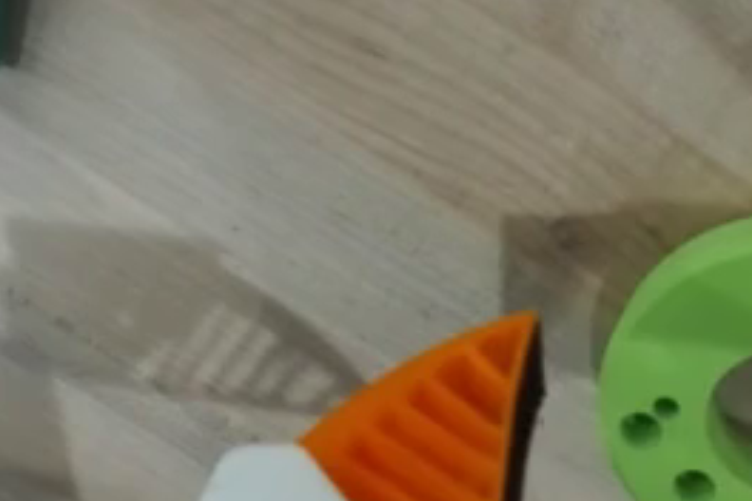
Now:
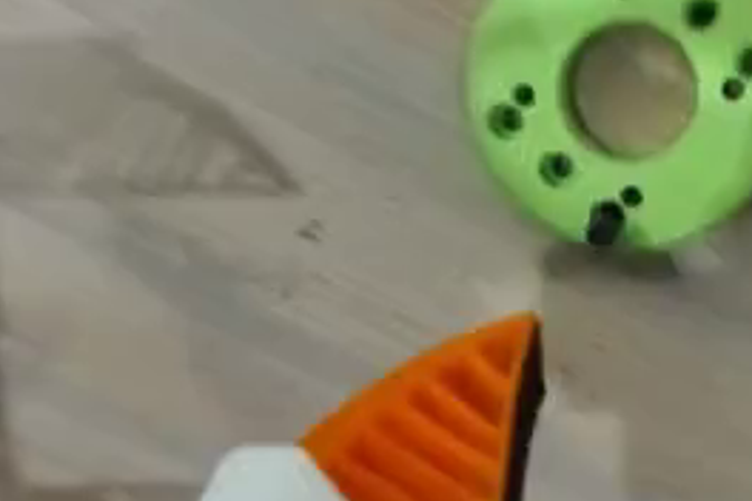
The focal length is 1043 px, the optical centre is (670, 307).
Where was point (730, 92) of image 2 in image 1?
out of view
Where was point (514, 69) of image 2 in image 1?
[658, 371]
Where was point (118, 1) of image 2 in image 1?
[198, 202]
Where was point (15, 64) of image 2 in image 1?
[82, 250]
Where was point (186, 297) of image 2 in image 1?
out of view
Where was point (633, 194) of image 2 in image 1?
out of view
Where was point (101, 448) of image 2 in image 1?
out of view
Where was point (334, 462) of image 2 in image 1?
on the gripper
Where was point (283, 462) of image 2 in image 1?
on the gripper
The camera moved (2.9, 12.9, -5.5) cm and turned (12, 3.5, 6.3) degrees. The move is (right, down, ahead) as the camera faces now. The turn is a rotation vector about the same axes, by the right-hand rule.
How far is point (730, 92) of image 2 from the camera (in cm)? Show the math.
Match in image 1: out of view, so can't triangulate
Depth ≈ 28.4 cm
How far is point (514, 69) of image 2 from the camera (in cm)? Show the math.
Match in image 1: (658, 371)
Lens distortion: small
With the camera's turn undone = (658, 371) rotated by (-12, -3.5, -6.3) degrees = (612, 601)
Parallax in y = 601 − 69 = 532 px
Pixels from centre = 601 − 307 = 294 px
Depth = (focal length × move down − pixels from centre × move ahead) / parallax = (1043 × 12.9 − 294 × (-5.5)) / 532 = (13454.7 − (-1617)) / 532 = 15071.7 / 532 = 28.3 cm
